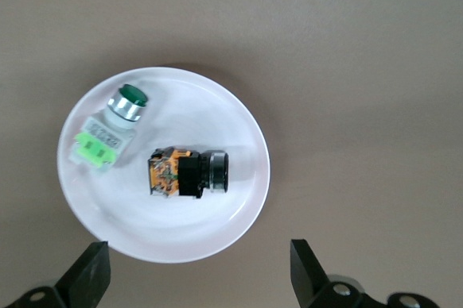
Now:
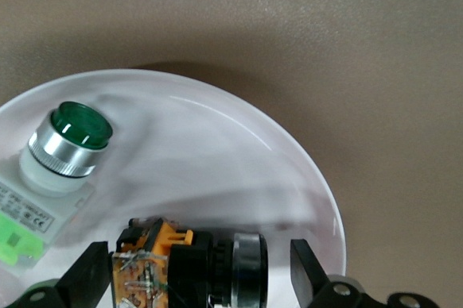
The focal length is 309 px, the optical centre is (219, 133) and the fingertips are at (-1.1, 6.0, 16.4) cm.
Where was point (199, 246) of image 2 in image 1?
[193, 156]
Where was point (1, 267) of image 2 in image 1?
[90, 172]
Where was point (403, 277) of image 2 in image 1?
[307, 179]
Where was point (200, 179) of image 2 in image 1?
[192, 125]
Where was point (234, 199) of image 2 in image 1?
[211, 135]
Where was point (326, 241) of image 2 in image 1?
[259, 157]
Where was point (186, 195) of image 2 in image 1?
[186, 133]
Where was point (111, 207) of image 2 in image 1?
[146, 142]
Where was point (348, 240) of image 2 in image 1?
[274, 159]
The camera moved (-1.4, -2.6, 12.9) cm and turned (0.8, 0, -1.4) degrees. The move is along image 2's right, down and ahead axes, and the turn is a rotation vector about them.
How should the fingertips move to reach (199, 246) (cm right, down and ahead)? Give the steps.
In image 1: (193, 156)
Lens distortion: small
With the camera's turn undone = (193, 156) rotated by (-0.8, 0, 1.4) degrees = (192, 160)
Parallax in y = 160 - 246 = -86 px
Pixels from centre = 160 - 133 = 27 px
Depth = (focal length * move down - pixels from centre * move ahead) / parallax = (309 * (-2.6) - 27 * 12.9) / (-86) = (-803.4 - 348.3) / (-86) = -1151.7 / (-86) = 13.4 cm
Right of the camera = (x - centre x) * depth / focal length = (199 - 219) * 13.4 / 309 = -0.9 cm
Down from the camera = (y - centre y) * depth / focal length = (246 - 133) * 13.4 / 309 = 4.9 cm
From the fingertips = (right, down, depth) - fingertips = (-0.9, 4.9, 13.4) - (-1.1, 6.0, 16.4) = (0.2, -1.1, -3.0) cm
Between the fingers? maybe
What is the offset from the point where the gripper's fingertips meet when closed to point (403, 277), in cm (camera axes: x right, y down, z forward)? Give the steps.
In image 1: (307, 179)
Lens distortion: small
With the camera's turn undone = (307, 179) rotated by (-0.8, 0, 1.4) degrees = (306, 186)
Parallax in x = 306 - 403 = -97 px
Pixels from centre = 306 - 219 = 87 px
Depth = (focal length * move right - pixels from centre * move ahead) / parallax = (309 * (-1.4) - 87 * 12.9) / (-97) = (-432.6 - 1122.3) / (-97) = -1554.9 / (-97) = 16.0 cm
Right of the camera ≈ 9.7 cm
Down from the camera ≈ 7.6 cm
From the fingertips = (right, down, depth) - fingertips = (9.7, 7.6, 16.0) - (-1.1, 6.0, 16.4) = (10.8, 1.6, -0.4) cm
Between the fingers? no
